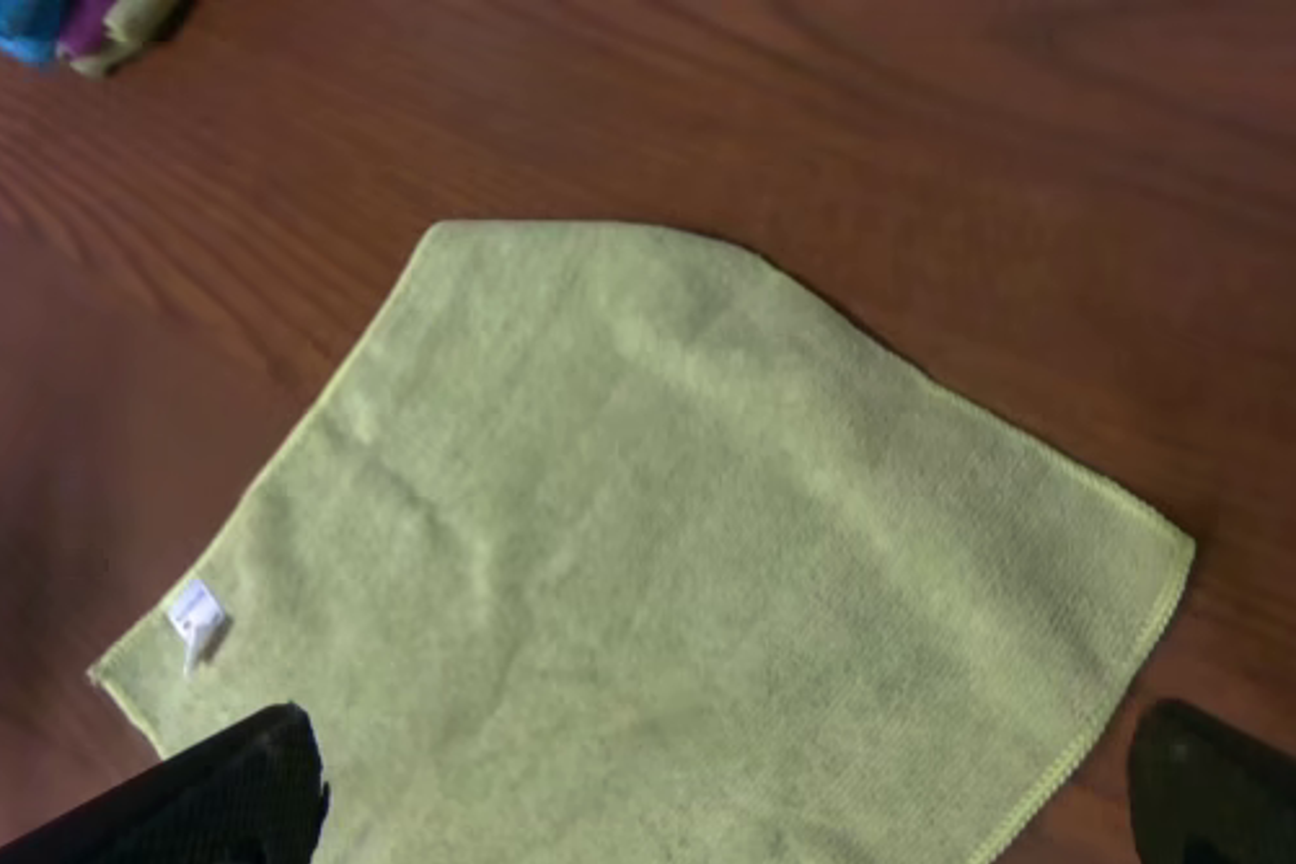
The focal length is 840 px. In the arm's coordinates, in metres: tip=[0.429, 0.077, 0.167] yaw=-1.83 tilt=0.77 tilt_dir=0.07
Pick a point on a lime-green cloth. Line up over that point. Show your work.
Lime-green cloth: at (702, 616)
Going straight down, the gripper lands at: (889, 735)
Error right in the picture ≈ -0.060 m
Error up in the picture ≈ 0.037 m
Picture right, in the arm's axes = (cos(yaw), sin(yaw)) = (cos(-1.83), sin(-1.83)) = (-0.256, -0.967)
Picture up, in the arm's axes = (-sin(yaw), cos(yaw)) = (0.967, -0.256)
Move = error right × picture right + error up × picture up = -0.060 × (-0.256, -0.967) + 0.037 × (0.967, -0.256) = (0.051, 0.049) m
New position = tip + move = (0.429, 0.077) + (0.051, 0.049) = (0.480, 0.126) m
Distance to move = √(0.051² + 0.049²) = 0.071 m
Already lined up (within 0.02 m)? 0.071 ≥ 0.02, so no
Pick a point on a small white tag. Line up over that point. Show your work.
Small white tag: at (195, 609)
Going straight down, the gripper lands at: (889, 735)
Error right in the picture ≈ -0.286 m
Error up in the picture ≈ 0.046 m
Picture right, in the arm's axes = (cos(yaw), sin(yaw)) = (cos(-1.83), sin(-1.83)) = (-0.256, -0.967)
Picture up, in the arm's axes = (-sin(yaw), cos(yaw)) = (0.967, -0.256)
Move = error right × picture right + error up × picture up = -0.286 × (-0.256, -0.967) + 0.046 × (0.967, -0.256) = (0.118, 0.265) m
New position = tip + move = (0.429, 0.077) + (0.118, 0.265) = (0.547, 0.342) m
Distance to move = √(0.118² + 0.265²) = 0.290 m
Already lined up (within 0.02 m)? 0.290 ≥ 0.02, so no
